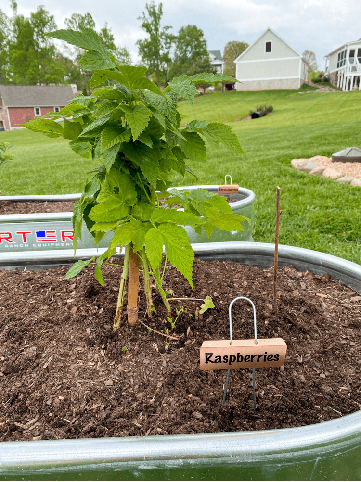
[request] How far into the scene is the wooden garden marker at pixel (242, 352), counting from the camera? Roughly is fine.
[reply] The wooden garden marker at pixel (242, 352) is at a depth of 896 millimetres.
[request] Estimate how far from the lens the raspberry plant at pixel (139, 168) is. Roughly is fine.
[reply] The raspberry plant at pixel (139, 168) lies at roughly 1020 millimetres from the camera.
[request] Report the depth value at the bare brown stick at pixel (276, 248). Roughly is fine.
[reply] The bare brown stick at pixel (276, 248) lies at roughly 1157 millimetres from the camera.
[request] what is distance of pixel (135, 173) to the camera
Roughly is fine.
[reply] The camera is separated from pixel (135, 173) by 1025 millimetres.
